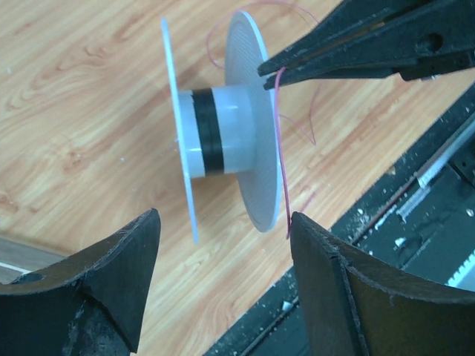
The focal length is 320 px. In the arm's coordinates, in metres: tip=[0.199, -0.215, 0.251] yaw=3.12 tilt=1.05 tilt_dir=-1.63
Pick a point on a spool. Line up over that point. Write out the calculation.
Spool: at (224, 114)
Where the gripper would land: (207, 227)
Offset right in the picture ≈ 0.007 m
Offset up in the picture ≈ 0.089 m
Picture right, in the arm's axes = (cos(yaw), sin(yaw)) = (cos(3.12), sin(3.12)) = (-1.000, 0.022)
Picture up, in the arm's axes = (-sin(yaw), cos(yaw)) = (-0.022, -1.000)
Move = offset right · picture right + offset up · picture up = 0.007 · (-1.000, 0.022) + 0.089 · (-0.022, -1.000) = (-0.009, -0.089) m
New position = tip + move = (0.199, -0.215) + (-0.009, -0.089) = (0.190, -0.304) m
Distance to move = √((-0.009)² + (-0.089)²) = 0.089 m
Lined up before moving (within 0.02 m)? 0.089 ≥ 0.02, so no
